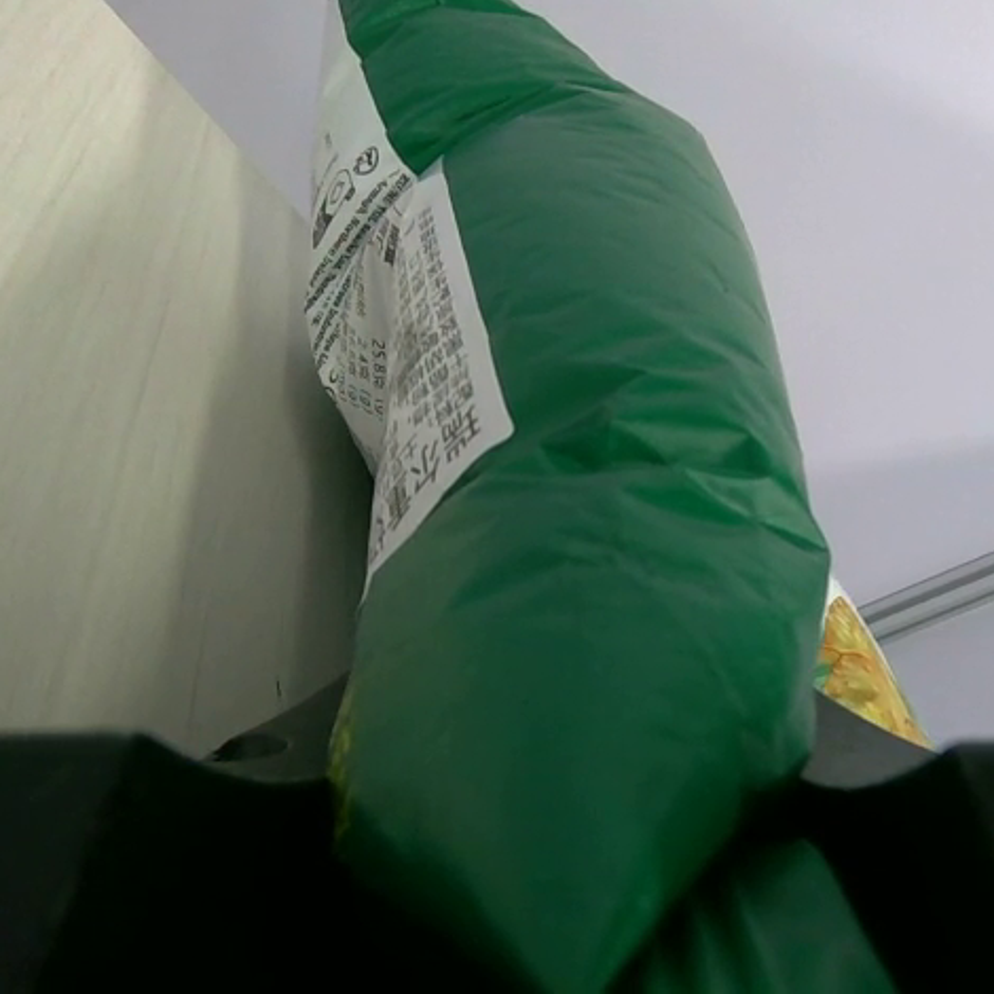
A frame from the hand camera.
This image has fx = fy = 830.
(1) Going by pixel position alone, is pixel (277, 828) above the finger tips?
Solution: No.
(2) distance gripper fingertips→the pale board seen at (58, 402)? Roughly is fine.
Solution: The gap is 9 cm.
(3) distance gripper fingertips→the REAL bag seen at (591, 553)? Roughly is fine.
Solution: The gap is 8 cm.
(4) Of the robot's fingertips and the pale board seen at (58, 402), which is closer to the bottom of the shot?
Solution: The robot's fingertips are nearer the bottom of the shot than the pale board seen at (58, 402).
